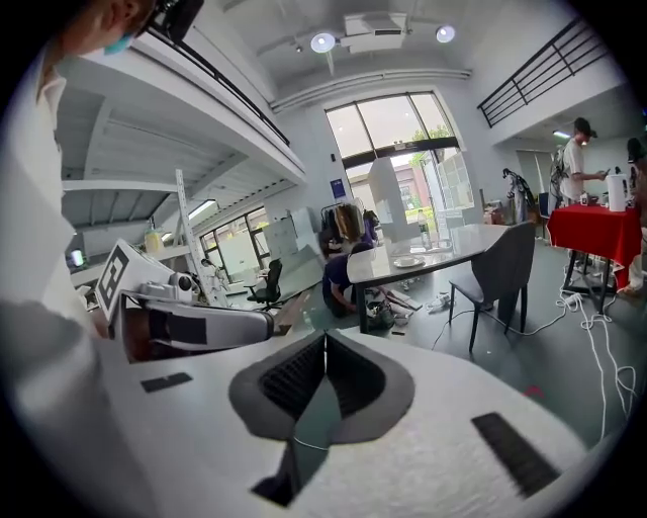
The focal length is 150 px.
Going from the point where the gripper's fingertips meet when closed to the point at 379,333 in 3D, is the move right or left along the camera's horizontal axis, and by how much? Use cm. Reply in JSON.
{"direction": "right", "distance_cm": 47.3}

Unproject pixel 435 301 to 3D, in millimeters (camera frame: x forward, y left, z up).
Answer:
(1273, -1065, -483)

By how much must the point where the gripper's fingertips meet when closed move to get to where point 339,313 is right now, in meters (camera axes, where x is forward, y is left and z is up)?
(1.695, -0.163, -0.692)

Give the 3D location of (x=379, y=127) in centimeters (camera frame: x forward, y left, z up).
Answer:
(337.3, -145.6, 343.0)

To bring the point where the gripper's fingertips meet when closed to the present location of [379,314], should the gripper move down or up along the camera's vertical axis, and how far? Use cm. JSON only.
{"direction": "down", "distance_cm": 49.7}

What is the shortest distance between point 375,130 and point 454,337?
4753mm

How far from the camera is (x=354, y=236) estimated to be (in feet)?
11.523

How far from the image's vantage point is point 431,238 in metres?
1.008

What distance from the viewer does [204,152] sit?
1.603 m

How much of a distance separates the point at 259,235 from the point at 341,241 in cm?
272.1

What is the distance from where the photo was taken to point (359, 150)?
11.731 feet

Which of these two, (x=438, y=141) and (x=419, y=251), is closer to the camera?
(x=419, y=251)

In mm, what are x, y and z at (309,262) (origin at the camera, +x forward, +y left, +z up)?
(3455, 382, -222)

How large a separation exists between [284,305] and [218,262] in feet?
13.128

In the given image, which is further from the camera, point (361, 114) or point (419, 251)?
point (361, 114)

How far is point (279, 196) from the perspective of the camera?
3.945m

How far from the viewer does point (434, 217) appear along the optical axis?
3994mm

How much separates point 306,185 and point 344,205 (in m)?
1.185

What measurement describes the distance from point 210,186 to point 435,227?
590.4 centimetres

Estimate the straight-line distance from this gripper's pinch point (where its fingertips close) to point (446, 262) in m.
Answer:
0.712

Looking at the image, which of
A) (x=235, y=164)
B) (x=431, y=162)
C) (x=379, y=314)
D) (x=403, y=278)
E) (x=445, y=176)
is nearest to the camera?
(x=403, y=278)

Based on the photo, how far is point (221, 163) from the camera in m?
2.004

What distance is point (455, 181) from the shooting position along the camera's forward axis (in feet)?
8.437

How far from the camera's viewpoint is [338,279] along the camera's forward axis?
170.3 centimetres

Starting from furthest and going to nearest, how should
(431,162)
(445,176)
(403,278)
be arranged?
1. (431,162)
2. (445,176)
3. (403,278)

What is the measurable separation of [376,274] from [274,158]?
95.67 inches
